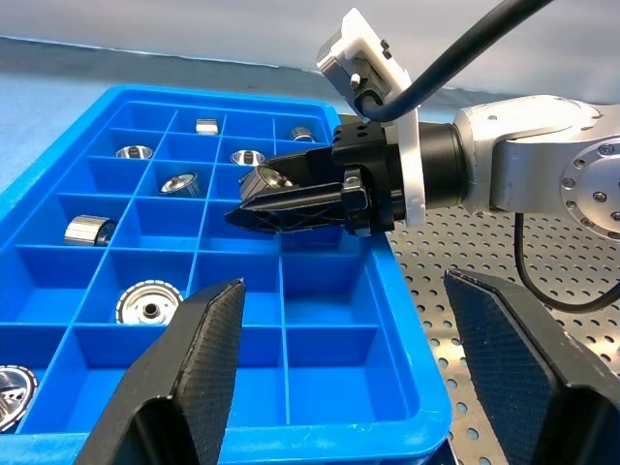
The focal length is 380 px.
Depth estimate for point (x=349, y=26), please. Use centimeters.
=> 16.7 centimeters.
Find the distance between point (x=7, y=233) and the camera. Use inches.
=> Estimated at 7.8 inches.
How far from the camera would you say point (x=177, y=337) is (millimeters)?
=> The depth is 72 millimeters.
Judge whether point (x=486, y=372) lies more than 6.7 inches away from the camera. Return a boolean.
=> false
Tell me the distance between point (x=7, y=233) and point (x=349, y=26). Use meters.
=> 0.204 meters
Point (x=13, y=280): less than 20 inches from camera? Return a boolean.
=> true
